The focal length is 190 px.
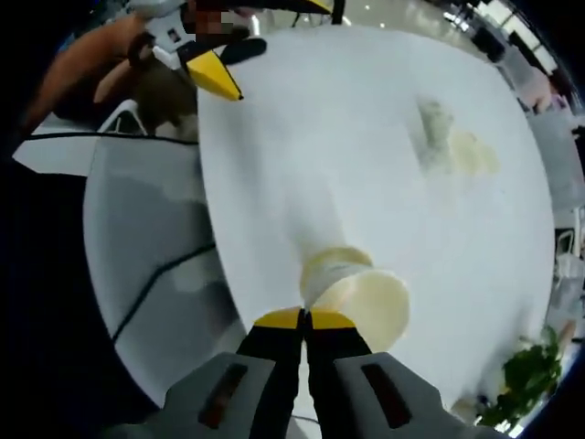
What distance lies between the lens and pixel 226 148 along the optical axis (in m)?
0.261

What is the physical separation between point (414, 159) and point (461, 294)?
10.16 inches

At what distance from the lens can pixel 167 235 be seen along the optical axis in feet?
0.701

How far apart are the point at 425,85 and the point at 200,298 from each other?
1.892 ft

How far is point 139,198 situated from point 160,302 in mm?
133

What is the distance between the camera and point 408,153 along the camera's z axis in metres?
0.261

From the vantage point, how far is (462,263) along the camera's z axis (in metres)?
0.251

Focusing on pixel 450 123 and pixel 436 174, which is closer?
pixel 450 123

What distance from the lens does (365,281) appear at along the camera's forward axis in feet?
0.317

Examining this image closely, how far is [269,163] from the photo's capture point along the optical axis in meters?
0.260

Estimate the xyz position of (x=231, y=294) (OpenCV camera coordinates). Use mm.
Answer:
(-101, 103, 252)

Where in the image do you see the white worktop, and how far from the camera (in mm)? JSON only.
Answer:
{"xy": [366, 155], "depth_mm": 260}

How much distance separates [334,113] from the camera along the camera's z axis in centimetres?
26.4

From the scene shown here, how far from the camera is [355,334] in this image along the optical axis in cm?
7.6

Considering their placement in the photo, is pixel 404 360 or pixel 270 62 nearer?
pixel 404 360

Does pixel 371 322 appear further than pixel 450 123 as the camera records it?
No

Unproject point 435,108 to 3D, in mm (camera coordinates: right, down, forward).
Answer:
(222, -189, 222)

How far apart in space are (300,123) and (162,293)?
30.5 centimetres
